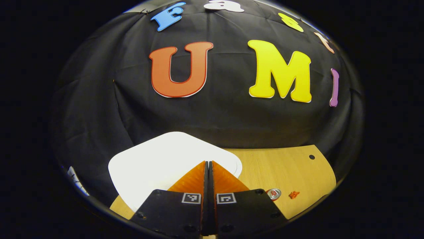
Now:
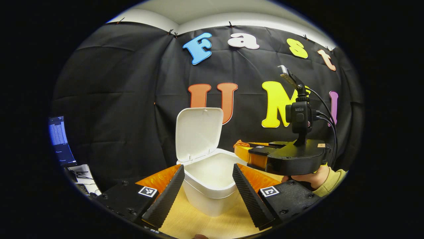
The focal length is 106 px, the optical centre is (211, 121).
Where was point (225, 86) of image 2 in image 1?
[196, 45]
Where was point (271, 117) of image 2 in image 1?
[262, 84]
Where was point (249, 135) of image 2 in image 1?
[231, 107]
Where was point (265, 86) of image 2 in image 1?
[252, 44]
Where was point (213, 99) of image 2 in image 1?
[180, 63]
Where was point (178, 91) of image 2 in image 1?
[138, 61]
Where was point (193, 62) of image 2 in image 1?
[159, 29]
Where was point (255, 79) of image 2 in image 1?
[238, 37]
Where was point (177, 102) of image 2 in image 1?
[136, 74]
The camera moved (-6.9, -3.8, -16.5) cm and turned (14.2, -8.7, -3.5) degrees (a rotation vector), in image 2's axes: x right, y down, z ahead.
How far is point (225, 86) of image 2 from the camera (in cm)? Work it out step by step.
Match in image 1: (196, 45)
Lens distortion: too large to triangulate
Estimated depth ≈ 58.7 cm
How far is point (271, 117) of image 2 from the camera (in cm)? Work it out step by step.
Match in image 1: (262, 84)
Lens distortion: too large to triangulate
Estimated depth ≈ 51.7 cm
